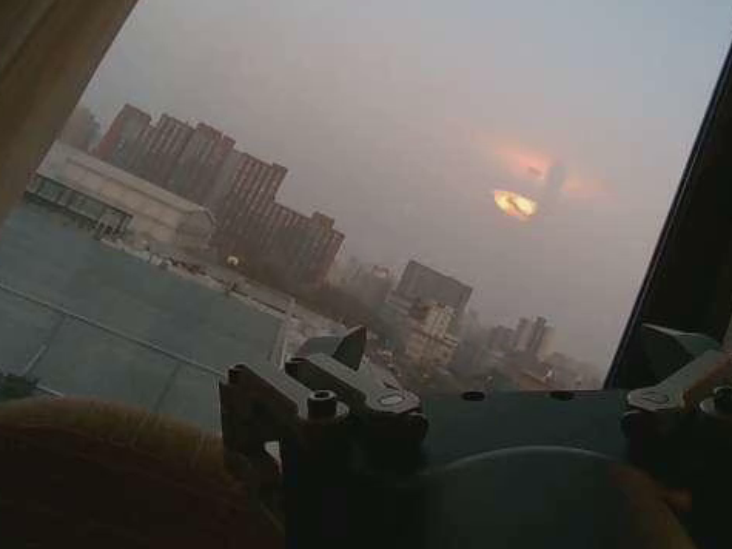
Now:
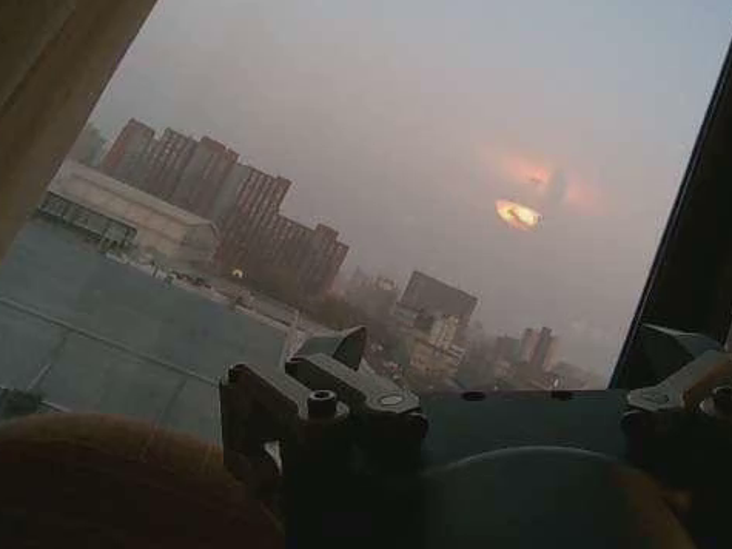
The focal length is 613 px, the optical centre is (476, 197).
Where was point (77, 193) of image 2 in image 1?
[72, 178]
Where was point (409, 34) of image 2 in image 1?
[408, 21]
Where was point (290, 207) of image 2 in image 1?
[285, 195]
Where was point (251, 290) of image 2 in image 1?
[247, 278]
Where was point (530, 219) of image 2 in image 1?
[529, 209]
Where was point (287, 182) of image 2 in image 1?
[283, 170]
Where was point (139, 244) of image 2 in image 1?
[134, 230]
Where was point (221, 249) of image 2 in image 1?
[217, 236]
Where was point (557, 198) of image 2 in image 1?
[555, 189]
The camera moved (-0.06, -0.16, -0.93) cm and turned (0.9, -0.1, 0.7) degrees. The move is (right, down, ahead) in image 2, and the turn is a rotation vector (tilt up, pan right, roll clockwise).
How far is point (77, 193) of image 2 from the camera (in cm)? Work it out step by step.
Match in image 1: (72, 178)
Lens distortion: small
Corrected for the turn = (72, 178) rotated by (-0.9, 0.1, -0.7) degrees = (74, 193)
Shift in x = 74 - 77 = -3 px, too small to triangulate
Depth ≈ 106.3 cm
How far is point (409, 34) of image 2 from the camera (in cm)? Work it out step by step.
Match in image 1: (408, 21)
Lens distortion: small
Corrected for the turn = (408, 21) rotated by (-0.9, 0.1, -0.7) degrees = (407, 32)
Shift in x = 407 - 409 = -2 px, too small to triangulate
Depth ≈ 124.4 cm
